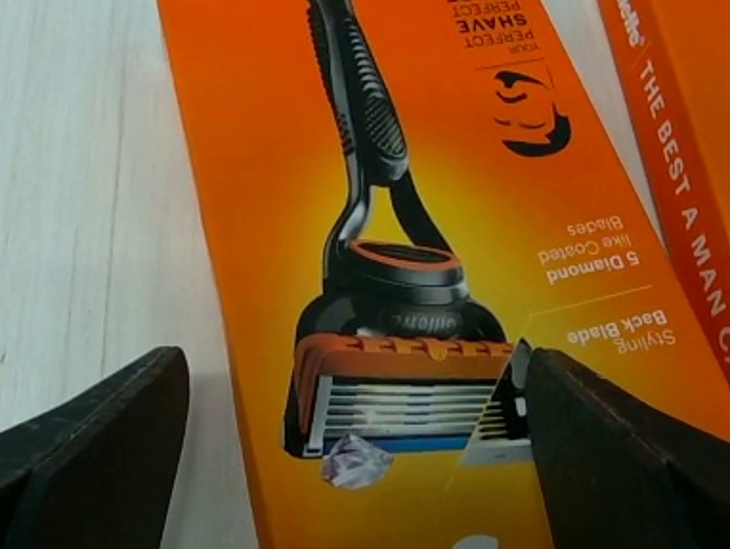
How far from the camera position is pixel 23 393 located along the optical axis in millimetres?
158

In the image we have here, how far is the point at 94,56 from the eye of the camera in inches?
7.74

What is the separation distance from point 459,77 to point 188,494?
0.370 ft

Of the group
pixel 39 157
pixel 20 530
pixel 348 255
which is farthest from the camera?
pixel 39 157

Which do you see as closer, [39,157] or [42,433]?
[42,433]

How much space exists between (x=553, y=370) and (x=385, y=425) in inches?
1.32

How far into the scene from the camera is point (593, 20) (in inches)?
9.20

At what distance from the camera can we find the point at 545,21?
0.193 metres

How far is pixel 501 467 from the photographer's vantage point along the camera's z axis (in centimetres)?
14.1

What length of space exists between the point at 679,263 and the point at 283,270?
10.6cm

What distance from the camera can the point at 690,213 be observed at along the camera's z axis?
18.9 centimetres

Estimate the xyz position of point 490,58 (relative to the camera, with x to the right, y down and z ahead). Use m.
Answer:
(0.031, -0.053, 0.185)

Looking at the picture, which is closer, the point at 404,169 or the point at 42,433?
the point at 42,433

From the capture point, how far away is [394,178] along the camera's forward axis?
0.540ft

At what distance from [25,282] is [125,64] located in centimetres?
6.6

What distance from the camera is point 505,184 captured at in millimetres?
169

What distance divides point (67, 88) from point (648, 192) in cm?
15.7

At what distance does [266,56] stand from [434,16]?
45mm

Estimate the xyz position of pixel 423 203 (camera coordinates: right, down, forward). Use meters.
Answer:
(0.013, -0.015, 0.163)

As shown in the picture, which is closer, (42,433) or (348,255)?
(42,433)

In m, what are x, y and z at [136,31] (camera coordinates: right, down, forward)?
(-0.062, -0.066, 0.202)

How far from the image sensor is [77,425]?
99 mm

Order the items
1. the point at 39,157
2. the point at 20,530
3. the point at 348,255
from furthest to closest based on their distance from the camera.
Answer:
the point at 39,157 > the point at 348,255 > the point at 20,530
